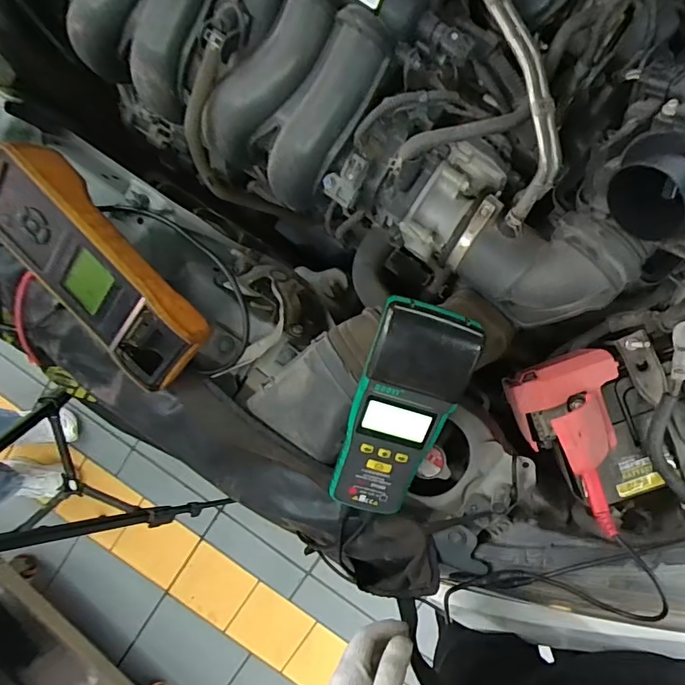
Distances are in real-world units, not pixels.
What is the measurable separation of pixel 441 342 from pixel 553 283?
4.94 inches

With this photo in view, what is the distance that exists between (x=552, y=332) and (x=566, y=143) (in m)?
0.27

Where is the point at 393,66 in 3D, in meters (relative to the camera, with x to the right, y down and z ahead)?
(0.048, -0.234, 0.456)

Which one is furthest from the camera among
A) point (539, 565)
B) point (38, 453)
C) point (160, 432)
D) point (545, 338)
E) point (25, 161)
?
point (38, 453)

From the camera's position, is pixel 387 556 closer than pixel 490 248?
No

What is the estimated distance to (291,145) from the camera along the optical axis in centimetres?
48.9

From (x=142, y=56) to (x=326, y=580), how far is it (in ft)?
4.18

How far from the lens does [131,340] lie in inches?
21.57

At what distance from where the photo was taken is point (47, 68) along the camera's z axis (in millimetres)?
718

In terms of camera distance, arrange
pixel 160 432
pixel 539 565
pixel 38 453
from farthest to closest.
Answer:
1. pixel 38 453
2. pixel 160 432
3. pixel 539 565

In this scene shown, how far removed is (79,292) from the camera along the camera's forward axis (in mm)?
555

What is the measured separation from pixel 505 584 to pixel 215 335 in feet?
1.36

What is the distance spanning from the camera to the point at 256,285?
1.850ft

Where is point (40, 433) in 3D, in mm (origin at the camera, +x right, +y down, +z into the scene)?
(-705, 227, 1245)

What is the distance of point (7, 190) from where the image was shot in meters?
0.54

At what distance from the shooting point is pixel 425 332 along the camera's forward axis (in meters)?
0.41

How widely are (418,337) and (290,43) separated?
280mm

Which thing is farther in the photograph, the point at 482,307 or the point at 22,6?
the point at 22,6

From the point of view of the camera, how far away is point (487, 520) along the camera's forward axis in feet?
1.63

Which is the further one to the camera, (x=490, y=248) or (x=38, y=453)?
(x=38, y=453)

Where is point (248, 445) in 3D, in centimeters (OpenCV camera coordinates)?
(-10.4, 12.0, 56.5)

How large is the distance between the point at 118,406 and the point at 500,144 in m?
0.52

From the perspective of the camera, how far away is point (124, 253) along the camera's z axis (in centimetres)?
52.2
